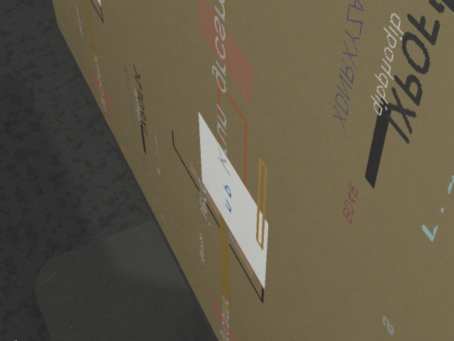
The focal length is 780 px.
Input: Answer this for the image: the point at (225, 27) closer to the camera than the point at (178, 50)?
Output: yep
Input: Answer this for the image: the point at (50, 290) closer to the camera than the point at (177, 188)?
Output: nope
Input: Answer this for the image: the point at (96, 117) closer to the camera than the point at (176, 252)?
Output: nope
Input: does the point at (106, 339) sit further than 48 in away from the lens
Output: nope
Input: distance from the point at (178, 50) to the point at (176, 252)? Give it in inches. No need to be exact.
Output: About 7 in.
